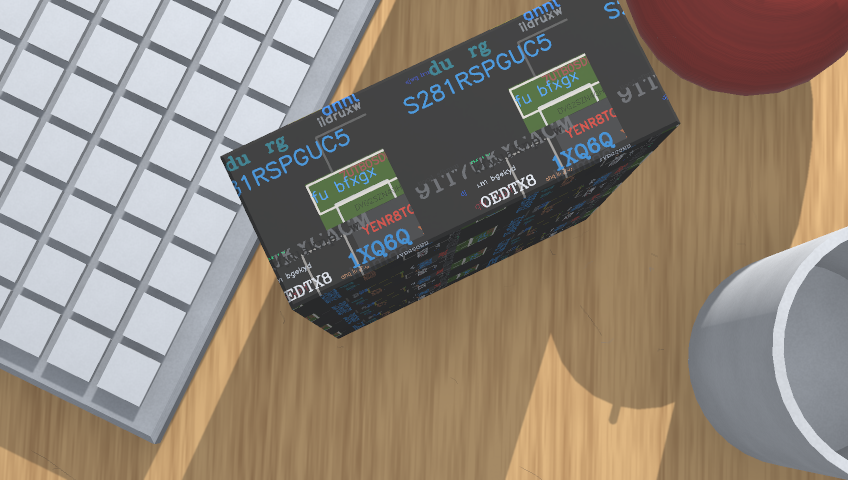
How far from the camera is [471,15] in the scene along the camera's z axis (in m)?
0.478

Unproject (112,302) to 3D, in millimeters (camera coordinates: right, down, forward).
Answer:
(-106, 21, 449)

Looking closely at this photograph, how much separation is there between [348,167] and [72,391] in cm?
19.5

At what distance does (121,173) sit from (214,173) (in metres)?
0.032

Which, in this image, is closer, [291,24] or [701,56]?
[701,56]

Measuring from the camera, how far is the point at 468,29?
477 mm

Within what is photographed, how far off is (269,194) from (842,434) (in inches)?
9.97

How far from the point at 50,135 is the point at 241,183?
0.599ft

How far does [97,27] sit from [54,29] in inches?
0.59

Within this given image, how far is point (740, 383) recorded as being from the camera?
0.393m

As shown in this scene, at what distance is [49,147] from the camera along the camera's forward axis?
0.455m

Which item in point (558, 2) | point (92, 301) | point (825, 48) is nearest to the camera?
point (558, 2)

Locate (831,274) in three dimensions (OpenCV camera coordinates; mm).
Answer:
(143, 12, 464)

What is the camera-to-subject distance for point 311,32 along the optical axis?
18.09 inches

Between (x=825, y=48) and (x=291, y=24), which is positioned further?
(x=291, y=24)

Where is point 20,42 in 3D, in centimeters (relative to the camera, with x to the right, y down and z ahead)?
(-14.1, -6.9, 46.2)

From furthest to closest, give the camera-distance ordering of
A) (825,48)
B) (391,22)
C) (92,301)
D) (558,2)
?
(391,22)
(92,301)
(825,48)
(558,2)

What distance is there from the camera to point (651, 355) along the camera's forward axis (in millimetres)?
464

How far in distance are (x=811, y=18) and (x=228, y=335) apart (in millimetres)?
221

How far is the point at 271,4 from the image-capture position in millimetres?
461

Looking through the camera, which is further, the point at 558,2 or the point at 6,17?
the point at 6,17

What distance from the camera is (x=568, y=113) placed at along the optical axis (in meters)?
0.299

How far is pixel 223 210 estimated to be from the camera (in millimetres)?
452
